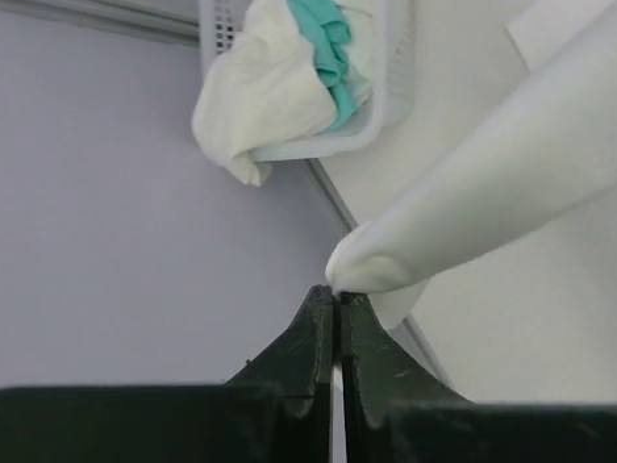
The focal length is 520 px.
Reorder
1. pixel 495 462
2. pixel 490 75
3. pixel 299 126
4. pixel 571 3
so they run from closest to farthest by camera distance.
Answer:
pixel 495 462 → pixel 571 3 → pixel 490 75 → pixel 299 126

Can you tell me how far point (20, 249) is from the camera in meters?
0.43

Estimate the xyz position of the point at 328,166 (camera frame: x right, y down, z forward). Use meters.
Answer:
(0.025, -0.080, 0.632)

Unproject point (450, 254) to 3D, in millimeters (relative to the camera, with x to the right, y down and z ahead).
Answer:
(35, 6, 123)

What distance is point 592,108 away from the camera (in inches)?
3.62

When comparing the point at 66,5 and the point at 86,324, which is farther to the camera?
the point at 66,5

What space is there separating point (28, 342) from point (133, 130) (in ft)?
0.91

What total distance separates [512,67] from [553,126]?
1.335 feet

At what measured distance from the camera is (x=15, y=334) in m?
0.39

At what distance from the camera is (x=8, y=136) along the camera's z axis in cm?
49.1

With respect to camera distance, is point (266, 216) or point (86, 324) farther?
point (266, 216)

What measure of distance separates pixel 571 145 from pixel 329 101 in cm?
44.2

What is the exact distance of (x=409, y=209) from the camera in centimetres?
12.2

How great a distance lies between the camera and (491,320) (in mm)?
496

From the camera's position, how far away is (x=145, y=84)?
64.7 cm

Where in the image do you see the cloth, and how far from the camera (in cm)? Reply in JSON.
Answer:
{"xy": [541, 166], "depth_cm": 10.1}

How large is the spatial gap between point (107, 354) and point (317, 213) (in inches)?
13.00

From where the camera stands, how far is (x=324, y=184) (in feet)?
2.14
